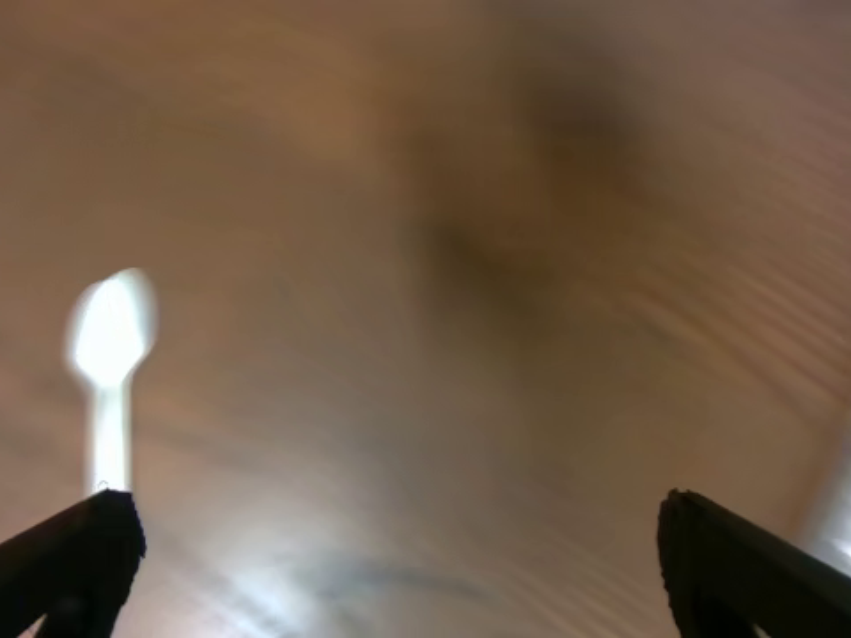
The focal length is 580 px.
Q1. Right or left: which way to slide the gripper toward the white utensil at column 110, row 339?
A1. Left.

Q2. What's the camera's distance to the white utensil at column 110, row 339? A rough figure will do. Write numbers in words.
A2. Fourteen inches.

